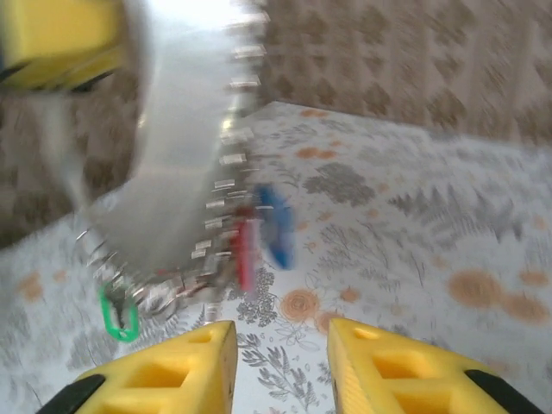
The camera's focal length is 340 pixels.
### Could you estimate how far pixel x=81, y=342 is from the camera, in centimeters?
Approximately 39 cm.

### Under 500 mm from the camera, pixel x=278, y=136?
Nope

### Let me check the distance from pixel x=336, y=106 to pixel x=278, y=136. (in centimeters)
Roughly 17 cm in a straight line.

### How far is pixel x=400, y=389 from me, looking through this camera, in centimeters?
6 cm from the camera.

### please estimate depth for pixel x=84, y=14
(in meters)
0.13 m, roughly.

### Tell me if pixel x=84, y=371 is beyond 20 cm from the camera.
Yep

